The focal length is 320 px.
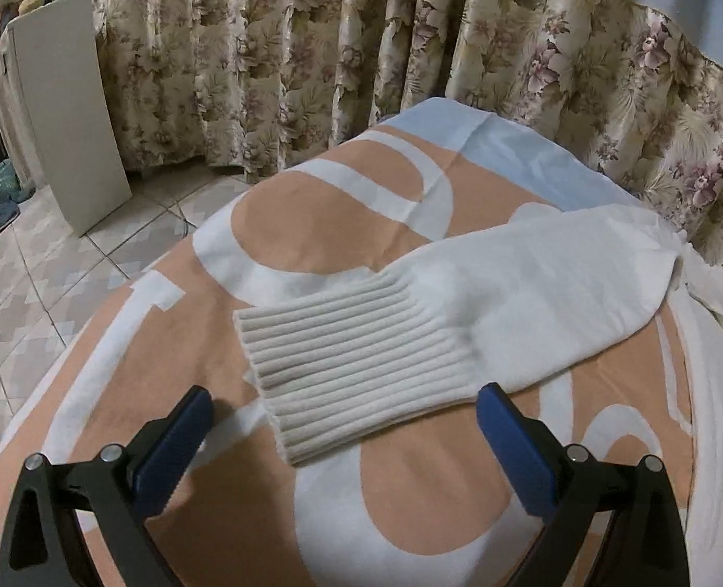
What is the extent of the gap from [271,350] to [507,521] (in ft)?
0.385

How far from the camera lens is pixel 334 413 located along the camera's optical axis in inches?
4.30

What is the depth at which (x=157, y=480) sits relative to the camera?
61 mm

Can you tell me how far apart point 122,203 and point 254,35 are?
32.76 inches

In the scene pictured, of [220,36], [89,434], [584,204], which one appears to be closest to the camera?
[89,434]

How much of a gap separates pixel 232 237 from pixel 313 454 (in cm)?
11.2

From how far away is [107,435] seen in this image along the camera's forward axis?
0.274 feet

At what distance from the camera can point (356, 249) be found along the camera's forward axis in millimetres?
168

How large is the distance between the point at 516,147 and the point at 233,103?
97.6 cm

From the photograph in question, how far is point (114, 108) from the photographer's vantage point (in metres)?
0.805

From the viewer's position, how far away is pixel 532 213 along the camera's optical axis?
0.235 m

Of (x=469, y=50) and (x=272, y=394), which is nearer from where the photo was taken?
(x=272, y=394)

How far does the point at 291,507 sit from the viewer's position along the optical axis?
0.294 feet

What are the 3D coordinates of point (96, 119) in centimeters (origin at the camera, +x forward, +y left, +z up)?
(69.4, 90.5, 60.6)

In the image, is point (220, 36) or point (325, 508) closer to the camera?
point (325, 508)

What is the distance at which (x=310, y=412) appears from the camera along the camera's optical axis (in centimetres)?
10.7

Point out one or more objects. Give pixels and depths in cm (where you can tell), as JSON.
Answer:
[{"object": "white board", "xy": [71, 122]}, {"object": "light blue sheet", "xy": [514, 153], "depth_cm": 31.2}, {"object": "tiled floor", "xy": [29, 304]}]

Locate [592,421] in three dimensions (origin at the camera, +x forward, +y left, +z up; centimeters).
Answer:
(12.4, -12.0, -6.6)
